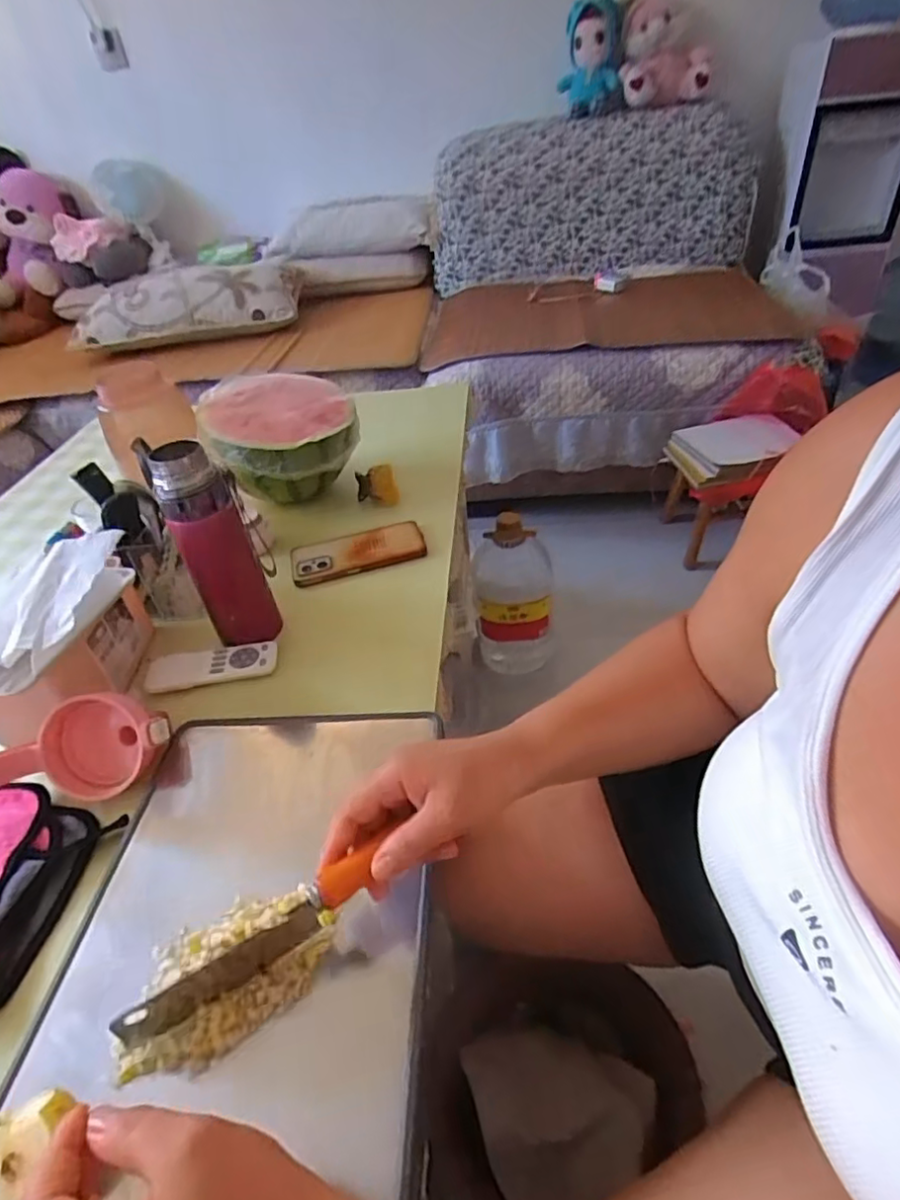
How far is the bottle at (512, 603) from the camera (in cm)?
114.7
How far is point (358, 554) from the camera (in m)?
0.727
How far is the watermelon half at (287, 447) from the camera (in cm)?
79.8
